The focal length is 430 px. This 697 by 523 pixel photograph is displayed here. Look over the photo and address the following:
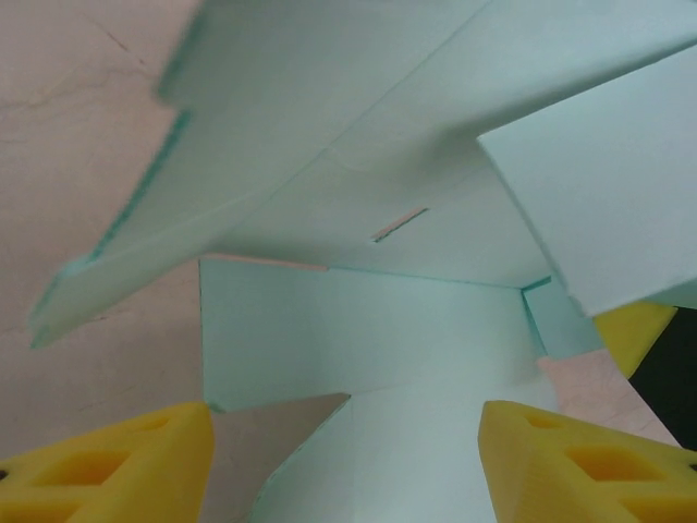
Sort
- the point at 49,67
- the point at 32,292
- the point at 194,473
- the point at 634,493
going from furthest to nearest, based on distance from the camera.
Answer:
the point at 49,67, the point at 32,292, the point at 194,473, the point at 634,493

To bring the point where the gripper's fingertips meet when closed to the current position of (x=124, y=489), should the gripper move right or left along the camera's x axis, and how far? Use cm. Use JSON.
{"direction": "left", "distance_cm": 3.1}

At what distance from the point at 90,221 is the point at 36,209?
1.6 centimetres

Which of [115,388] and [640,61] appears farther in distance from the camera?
[115,388]

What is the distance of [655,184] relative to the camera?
0.066 m

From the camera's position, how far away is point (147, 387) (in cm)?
14.6

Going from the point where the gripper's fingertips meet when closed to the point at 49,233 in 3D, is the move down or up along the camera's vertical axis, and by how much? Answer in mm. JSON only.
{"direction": "up", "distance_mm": 45}

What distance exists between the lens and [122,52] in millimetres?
175

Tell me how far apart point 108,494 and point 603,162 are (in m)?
0.089

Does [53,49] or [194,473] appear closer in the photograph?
[194,473]

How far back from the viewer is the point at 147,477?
0.212ft

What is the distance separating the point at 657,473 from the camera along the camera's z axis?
0.062m

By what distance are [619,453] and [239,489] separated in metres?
0.127

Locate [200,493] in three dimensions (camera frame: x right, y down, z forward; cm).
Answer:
(-2.9, 4.8, 8.8)

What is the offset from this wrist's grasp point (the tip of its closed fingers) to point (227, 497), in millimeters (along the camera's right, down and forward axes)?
(-42, 48, 57)

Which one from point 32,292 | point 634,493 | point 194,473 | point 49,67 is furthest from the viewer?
point 49,67

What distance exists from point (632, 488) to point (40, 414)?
0.149 metres

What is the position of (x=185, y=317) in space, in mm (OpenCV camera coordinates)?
(-59, 20, 160)

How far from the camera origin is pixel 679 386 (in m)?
0.164

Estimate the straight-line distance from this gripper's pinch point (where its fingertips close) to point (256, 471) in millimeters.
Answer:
84

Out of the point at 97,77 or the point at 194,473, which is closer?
the point at 194,473

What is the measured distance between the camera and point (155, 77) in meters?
0.180

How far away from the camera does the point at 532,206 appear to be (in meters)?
0.069

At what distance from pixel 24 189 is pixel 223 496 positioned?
12.5 cm

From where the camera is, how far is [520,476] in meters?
0.074

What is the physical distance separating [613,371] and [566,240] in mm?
325

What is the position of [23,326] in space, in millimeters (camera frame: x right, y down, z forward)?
(-99, 20, 131)
